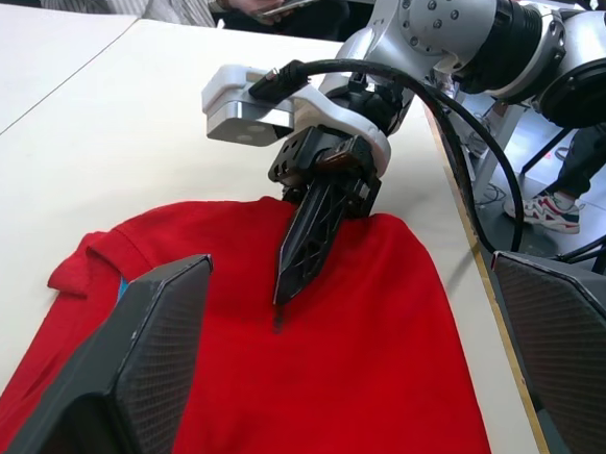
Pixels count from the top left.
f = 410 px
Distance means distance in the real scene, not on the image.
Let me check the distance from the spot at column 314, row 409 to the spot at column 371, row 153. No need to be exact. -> 135 mm
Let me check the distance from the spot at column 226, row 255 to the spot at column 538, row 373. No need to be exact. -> 172 mm
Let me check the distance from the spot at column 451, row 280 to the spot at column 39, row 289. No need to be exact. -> 239 mm
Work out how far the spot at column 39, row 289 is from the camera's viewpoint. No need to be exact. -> 224 mm
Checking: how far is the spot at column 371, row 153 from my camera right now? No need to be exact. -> 229 mm
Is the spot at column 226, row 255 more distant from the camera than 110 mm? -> yep
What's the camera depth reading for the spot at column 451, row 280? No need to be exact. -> 254 mm
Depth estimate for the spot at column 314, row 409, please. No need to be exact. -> 178 mm
